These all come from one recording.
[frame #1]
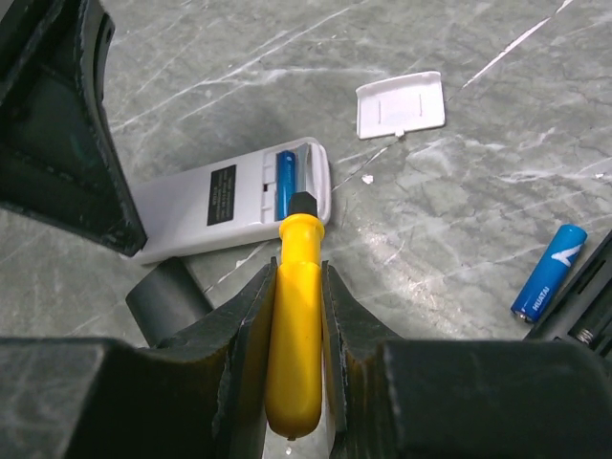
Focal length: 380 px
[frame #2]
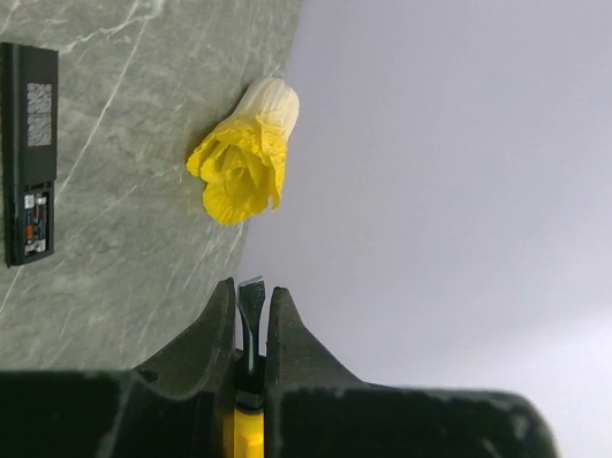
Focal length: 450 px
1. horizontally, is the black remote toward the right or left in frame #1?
right
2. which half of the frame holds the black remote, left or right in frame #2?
left
